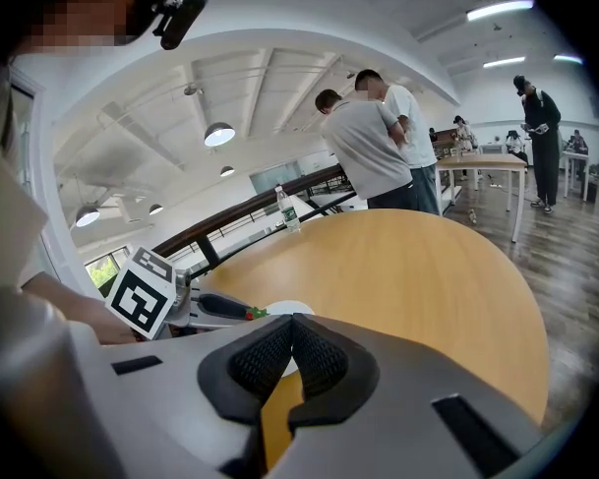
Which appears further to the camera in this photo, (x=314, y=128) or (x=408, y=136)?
(x=314, y=128)

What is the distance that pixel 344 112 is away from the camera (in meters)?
0.728

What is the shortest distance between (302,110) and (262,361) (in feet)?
21.282

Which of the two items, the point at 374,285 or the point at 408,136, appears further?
the point at 408,136

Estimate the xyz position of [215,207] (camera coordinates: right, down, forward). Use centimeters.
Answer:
(-320.7, -125.5, 519.5)

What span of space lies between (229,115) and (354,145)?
187.49 inches

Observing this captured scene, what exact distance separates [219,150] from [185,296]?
6423mm

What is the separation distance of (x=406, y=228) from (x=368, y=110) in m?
0.775

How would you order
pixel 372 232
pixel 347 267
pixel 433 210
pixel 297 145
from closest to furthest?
pixel 347 267 < pixel 372 232 < pixel 433 210 < pixel 297 145

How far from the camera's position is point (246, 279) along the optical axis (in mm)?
470

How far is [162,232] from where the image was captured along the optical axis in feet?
15.068

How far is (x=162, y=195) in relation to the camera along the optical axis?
4.304 metres

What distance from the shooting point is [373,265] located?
1.032 ft

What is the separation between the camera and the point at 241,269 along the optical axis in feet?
1.848

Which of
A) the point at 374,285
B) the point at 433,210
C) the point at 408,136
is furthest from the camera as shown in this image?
the point at 433,210

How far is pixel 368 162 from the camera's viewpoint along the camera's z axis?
80.0cm

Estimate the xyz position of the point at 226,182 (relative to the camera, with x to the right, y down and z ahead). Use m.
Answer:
(-2.782, -2.197, 5.156)

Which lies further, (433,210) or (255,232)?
(255,232)

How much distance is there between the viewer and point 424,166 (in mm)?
789

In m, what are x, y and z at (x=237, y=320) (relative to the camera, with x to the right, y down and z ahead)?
(-0.086, 0.113, 0.183)

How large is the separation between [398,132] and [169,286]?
1164 millimetres

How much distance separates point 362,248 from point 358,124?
2.607 ft

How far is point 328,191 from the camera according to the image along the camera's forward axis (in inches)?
212.44
